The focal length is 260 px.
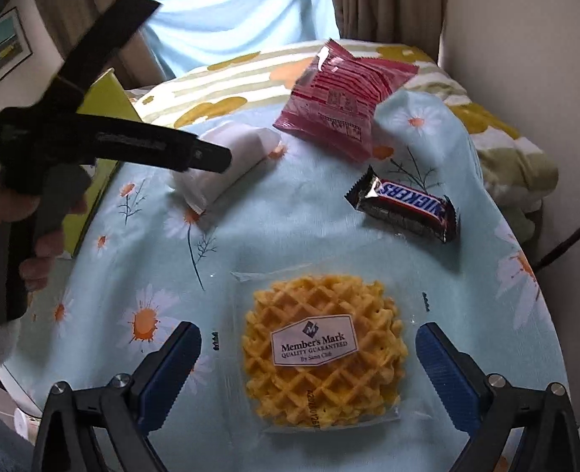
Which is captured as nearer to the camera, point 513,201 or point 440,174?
point 440,174

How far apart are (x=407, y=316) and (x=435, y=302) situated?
0.021 metres

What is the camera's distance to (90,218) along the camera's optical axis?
25.5 cm

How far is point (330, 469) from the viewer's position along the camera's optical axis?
0.091 meters

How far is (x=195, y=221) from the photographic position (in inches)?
8.26

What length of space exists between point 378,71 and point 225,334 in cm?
23.7

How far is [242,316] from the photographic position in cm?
15.4

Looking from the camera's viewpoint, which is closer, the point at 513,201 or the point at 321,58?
the point at 321,58

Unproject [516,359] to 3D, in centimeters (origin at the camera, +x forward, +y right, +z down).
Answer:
(7.1, 10.0, 5.4)

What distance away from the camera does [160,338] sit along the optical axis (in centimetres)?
15.6

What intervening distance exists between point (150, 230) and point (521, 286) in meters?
0.273

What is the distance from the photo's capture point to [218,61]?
1.240m

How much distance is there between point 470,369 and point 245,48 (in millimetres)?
1615

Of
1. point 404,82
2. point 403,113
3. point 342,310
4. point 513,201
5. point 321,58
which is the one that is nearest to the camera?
point 342,310

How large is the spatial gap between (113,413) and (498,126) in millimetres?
642

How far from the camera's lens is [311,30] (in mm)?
1078

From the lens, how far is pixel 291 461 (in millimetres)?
97

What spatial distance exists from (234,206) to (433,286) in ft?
0.529

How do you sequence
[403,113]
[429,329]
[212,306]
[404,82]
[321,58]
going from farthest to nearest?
[403,113] > [321,58] > [404,82] > [212,306] > [429,329]

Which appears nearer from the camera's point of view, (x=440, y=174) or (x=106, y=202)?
(x=440, y=174)

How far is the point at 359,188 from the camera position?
18.1cm

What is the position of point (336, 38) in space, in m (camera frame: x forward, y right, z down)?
(1.021, 0.216, -1.017)

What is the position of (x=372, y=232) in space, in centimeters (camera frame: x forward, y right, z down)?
(17.0, 5.6, -0.3)
